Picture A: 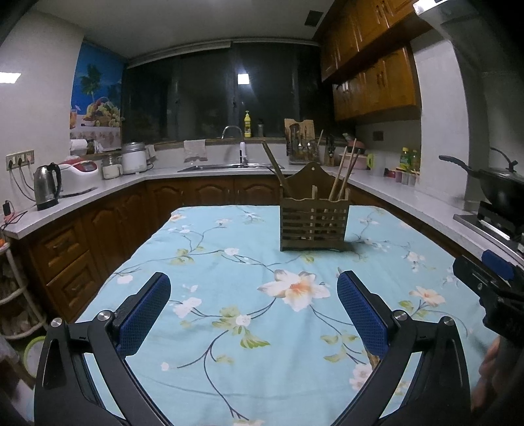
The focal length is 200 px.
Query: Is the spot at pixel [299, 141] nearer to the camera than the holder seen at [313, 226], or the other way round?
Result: The holder seen at [313, 226].
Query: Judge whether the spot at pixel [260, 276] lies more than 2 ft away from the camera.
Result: No
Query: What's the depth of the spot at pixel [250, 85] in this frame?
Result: 6.0 ft, roughly.
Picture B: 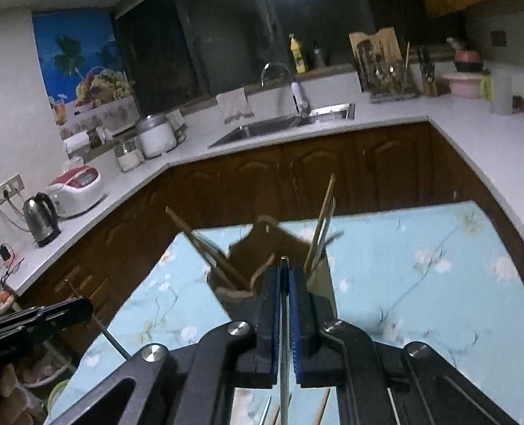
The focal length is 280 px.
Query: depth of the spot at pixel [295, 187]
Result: The spot at pixel [295, 187] sits about 4.6 ft away.
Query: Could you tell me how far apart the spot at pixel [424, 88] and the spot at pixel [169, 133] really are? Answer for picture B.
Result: 5.7 ft
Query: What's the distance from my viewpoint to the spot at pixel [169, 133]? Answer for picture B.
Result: The depth is 6.2 ft.
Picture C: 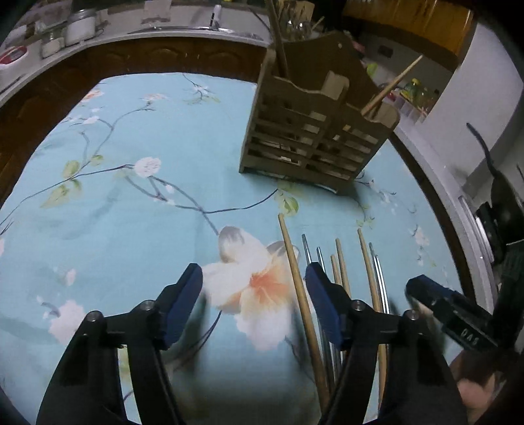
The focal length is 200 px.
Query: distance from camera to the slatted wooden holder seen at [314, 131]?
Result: The depth is 0.6 ft.
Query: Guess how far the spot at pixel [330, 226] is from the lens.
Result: Looks like 0.7 ft.
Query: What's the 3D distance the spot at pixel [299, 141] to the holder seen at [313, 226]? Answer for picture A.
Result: I'd say 4.7 ft.
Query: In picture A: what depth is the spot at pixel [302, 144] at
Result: Somewhere near 5.4 ft.
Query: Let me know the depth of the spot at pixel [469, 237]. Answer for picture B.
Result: Roughly 1.4 ft from the viewpoint.
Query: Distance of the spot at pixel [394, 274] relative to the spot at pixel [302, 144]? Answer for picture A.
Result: About 5.1 ft, straight-line.
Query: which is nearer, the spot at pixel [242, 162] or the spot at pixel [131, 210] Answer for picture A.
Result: The spot at pixel [131, 210] is nearer.
